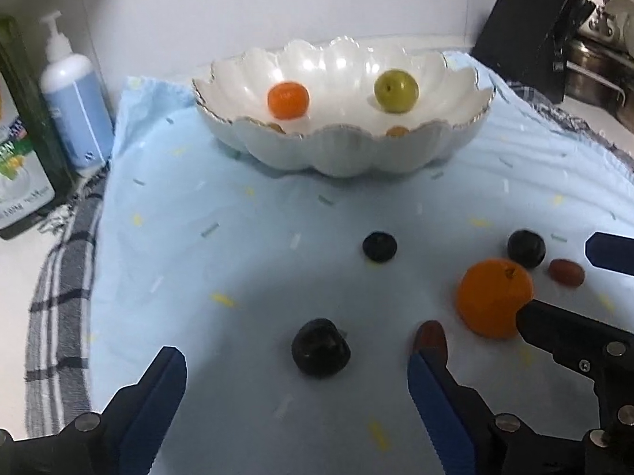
I'm about to grab the dark plum. How wide is it? Roughly is fine. Approx. 3 cm.
If I'm looking through this camera, how far away is the blue cloth? Roughly is fine. Approx. 14 cm.
